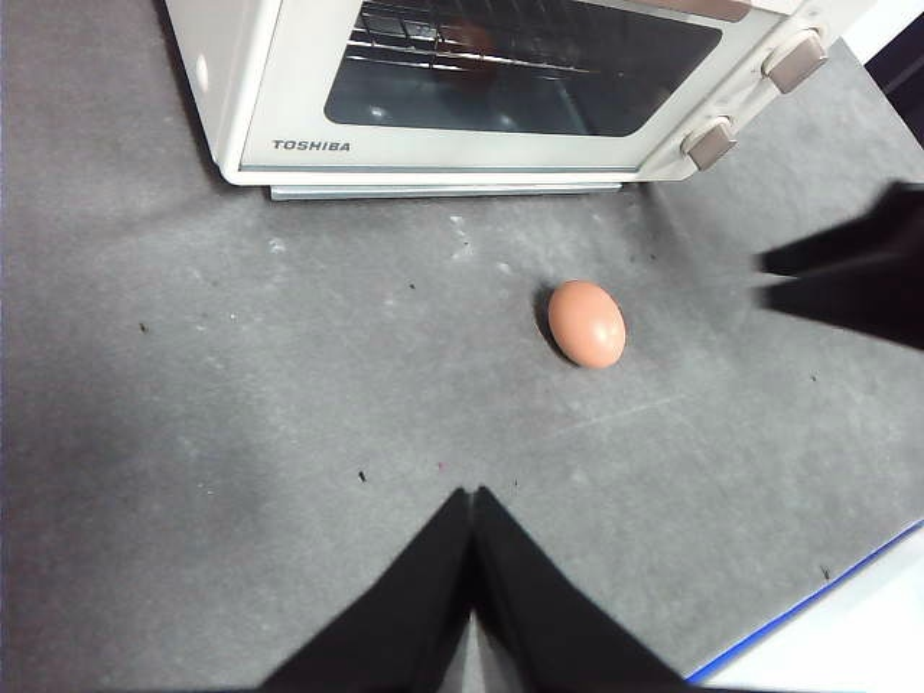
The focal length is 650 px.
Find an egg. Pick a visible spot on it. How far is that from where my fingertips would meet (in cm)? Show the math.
Where the fingertips would meet: pixel (478, 504), depth: about 12.3 cm
Egg: pixel (585, 316), depth: about 40.8 cm
Forward = object depth - fingertip depth = 40.8 - 12.3 = 28.5 cm
Right of the fingertips: about 6.9 cm
Down from the fingertips: about -4.9 cm
Straight-line distance = sqrt(forward^2 + right^2 + down^2) = sqrt(28.5^2 + 6.9^2 + (-4.9)^2) = 29.7 cm
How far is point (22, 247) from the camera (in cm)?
30.0
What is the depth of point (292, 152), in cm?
33.3
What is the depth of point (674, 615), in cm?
36.8
